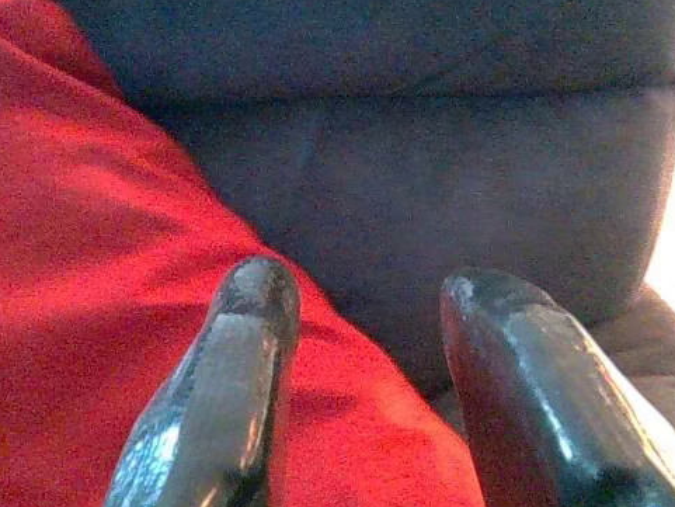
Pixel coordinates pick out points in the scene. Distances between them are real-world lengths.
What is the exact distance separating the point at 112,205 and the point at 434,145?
234 mm

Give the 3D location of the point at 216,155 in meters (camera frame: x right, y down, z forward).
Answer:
(-0.098, -0.079, 0.453)

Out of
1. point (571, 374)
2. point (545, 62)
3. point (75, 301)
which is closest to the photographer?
point (571, 374)

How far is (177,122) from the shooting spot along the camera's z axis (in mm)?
458

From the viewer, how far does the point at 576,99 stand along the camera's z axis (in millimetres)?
417

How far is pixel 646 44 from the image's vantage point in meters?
0.41

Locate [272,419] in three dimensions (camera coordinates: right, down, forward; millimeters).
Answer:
(-7, 18, 60)

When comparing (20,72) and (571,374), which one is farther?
(20,72)

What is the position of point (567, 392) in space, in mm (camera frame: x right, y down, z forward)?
(25, 15, 62)

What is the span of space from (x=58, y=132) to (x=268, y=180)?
0.513 ft

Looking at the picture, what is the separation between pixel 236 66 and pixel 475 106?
0.588 feet

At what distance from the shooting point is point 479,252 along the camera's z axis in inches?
16.88

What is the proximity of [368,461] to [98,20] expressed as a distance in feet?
1.18

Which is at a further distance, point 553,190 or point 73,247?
point 553,190

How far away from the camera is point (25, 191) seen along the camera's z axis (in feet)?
1.24

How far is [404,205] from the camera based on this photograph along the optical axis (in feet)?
1.41

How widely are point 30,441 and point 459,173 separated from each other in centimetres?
35.8

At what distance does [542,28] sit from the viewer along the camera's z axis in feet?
1.29

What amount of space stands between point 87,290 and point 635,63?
40.7 centimetres

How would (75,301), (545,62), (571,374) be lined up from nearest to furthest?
(571,374), (75,301), (545,62)

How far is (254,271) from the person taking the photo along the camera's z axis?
0.08 m

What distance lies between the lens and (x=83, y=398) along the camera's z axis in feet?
1.17

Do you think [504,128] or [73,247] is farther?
[504,128]
